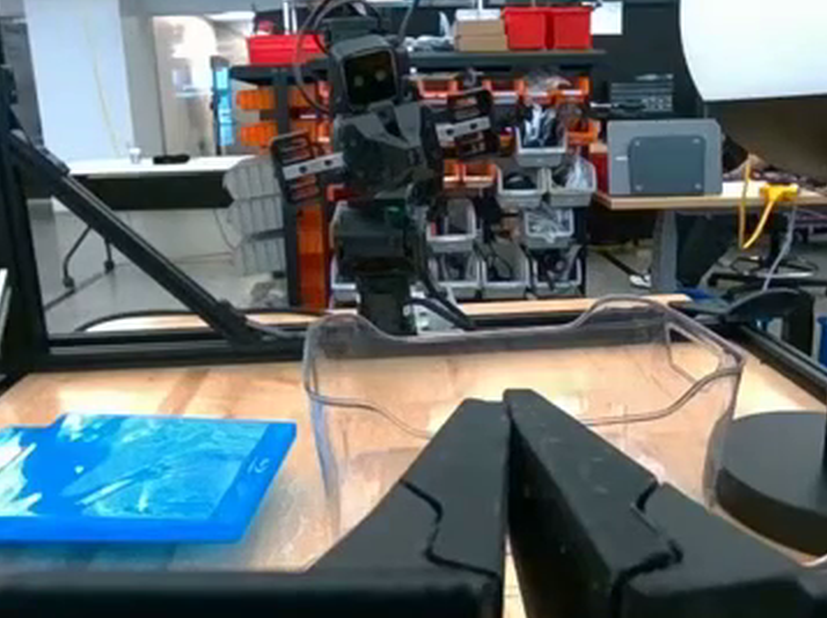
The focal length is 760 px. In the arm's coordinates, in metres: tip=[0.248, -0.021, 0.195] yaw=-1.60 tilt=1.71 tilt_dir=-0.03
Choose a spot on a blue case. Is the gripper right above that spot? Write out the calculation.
Blue case: pixel (105, 477)
Where the gripper would land: below the picture
Offset right in the picture ≈ -0.215 m
Offset up in the picture ≈ 0.318 m
Picture right, in the arm's axes = (cos(yaw), sin(yaw)) = (cos(-1.60), sin(-1.60)) = (-0.029, -1.000)
Picture up, in the arm's axes = (-sin(yaw), cos(yaw)) = (1.000, -0.029)
Move = offset right × picture right + offset up × picture up = -0.215 × (-0.029, -1.000) + 0.318 × (1.000, -0.029) = (0.324, 0.206) m
Goal = tip + move = (0.248, -0.021) + (0.324, 0.206) = (0.572, 0.185) m
Distance to move = √(0.324² + 0.206²) = 0.384 m
Lined up (within 0.02 m)? 0.384 ≥ 0.02, so no
